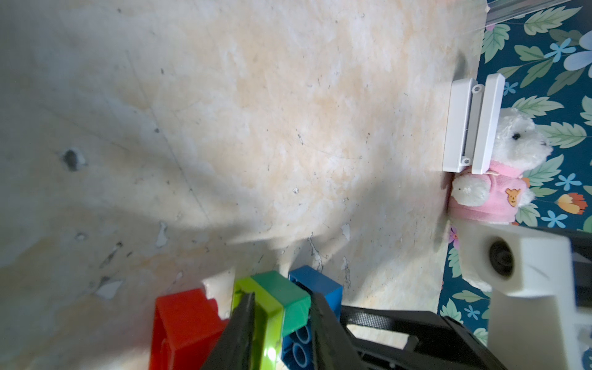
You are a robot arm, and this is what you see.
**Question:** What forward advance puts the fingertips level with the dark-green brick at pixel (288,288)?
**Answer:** 1.5 centimetres

